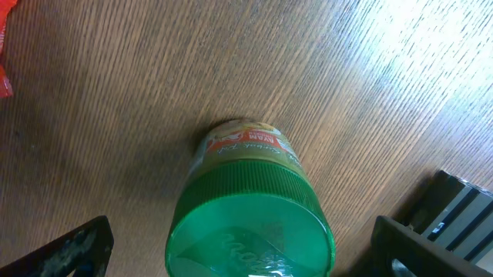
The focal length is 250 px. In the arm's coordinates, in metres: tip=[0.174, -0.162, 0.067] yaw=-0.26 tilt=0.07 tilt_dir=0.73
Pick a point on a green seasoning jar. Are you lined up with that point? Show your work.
Green seasoning jar: pixel (250, 231)
Where the gripper would land: (243, 229)
Offset right in the picture ≈ 0.002 m
Offset up in the picture ≈ 0.003 m
Picture right, in the arm's axes = (cos(yaw), sin(yaw)) = (cos(-0.26), sin(-0.26)) = (0.966, -0.257)
Picture up, in the arm's axes = (-sin(yaw), cos(yaw)) = (0.257, 0.966)
Move = offset right × picture right + offset up × picture up = 0.002 × (0.966, -0.257) + 0.003 × (0.257, 0.966) = (0.003, 0.002) m
New position = tip + move = (0.174, -0.162) + (0.003, 0.002) = (0.177, -0.160) m
Length of the move = √(0.003² + 0.002²) = 0.004 m
Lined up (within 0.02 m)? 0.004 < 0.02, so yes
